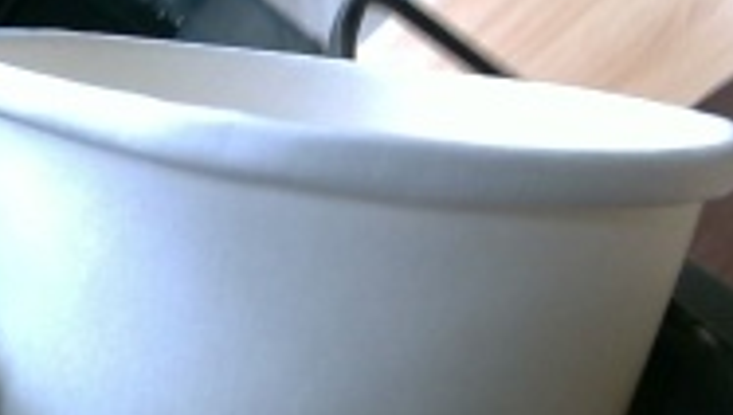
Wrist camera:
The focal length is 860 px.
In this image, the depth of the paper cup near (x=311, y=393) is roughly 2 inches.
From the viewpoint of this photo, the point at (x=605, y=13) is 14 inches away.
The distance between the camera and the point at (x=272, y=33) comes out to 77 inches.
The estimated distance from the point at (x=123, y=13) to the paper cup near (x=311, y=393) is 58 inches.
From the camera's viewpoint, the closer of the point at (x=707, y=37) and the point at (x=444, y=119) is the point at (x=444, y=119).
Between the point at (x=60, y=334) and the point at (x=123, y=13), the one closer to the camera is the point at (x=60, y=334).
